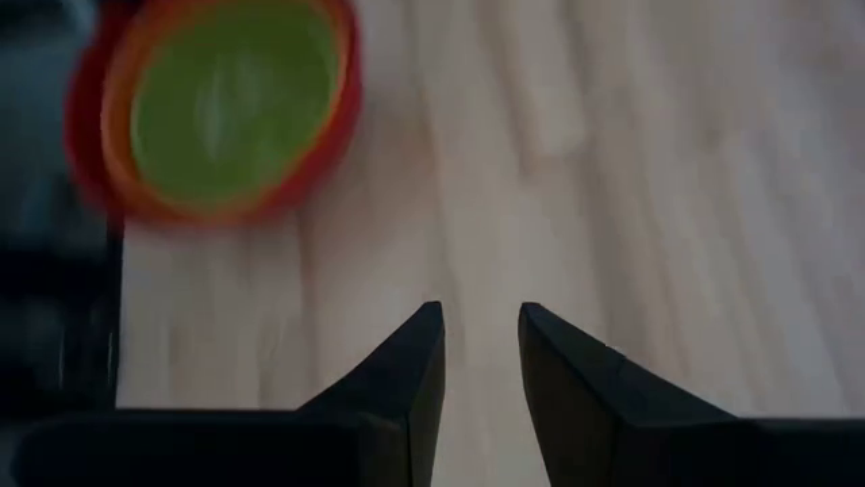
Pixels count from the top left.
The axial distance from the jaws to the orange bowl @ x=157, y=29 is 31.9 cm.
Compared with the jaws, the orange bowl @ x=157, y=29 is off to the left.
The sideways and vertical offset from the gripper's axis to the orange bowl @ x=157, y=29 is 25.2 cm to the left and 9.9 cm up.
